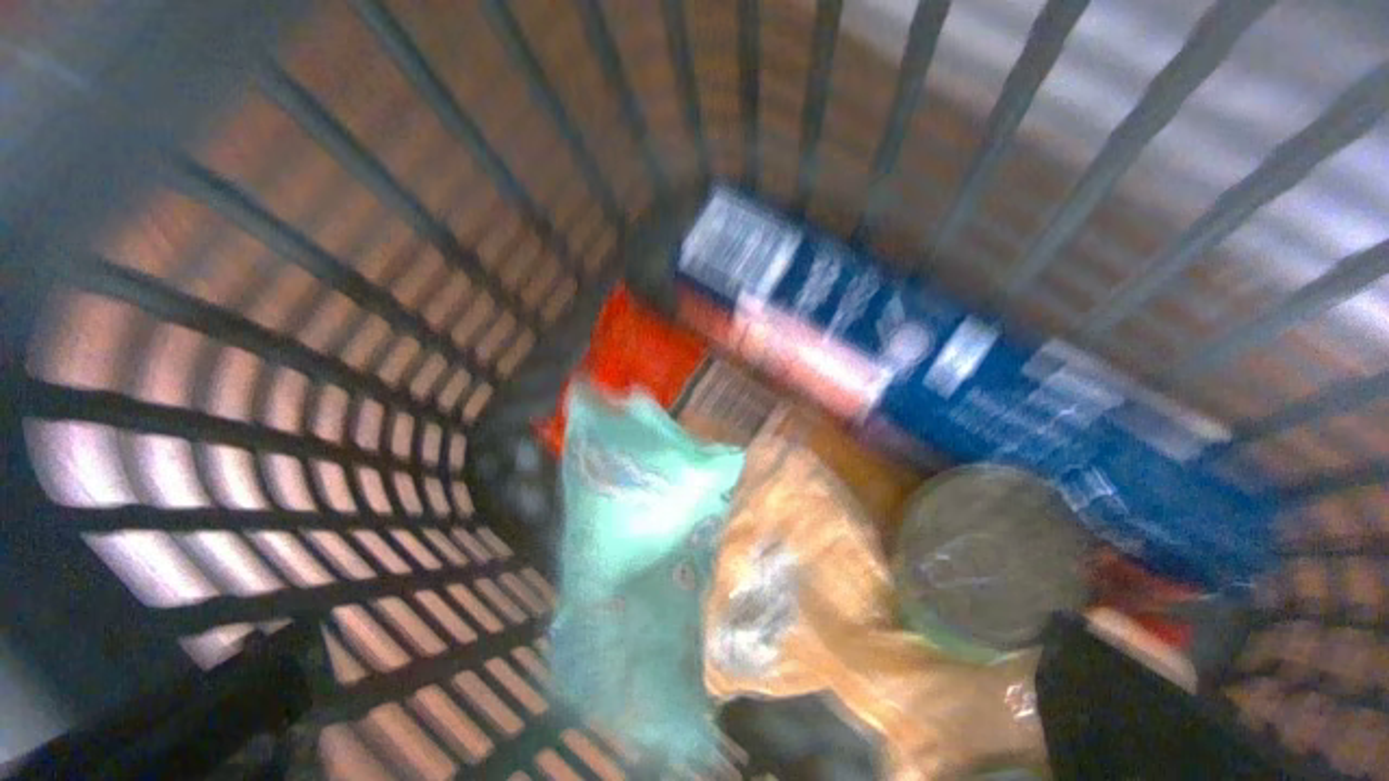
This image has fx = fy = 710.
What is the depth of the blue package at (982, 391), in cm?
28.6
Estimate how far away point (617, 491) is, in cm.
36.1
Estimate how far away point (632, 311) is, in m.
0.375
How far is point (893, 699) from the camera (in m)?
0.288
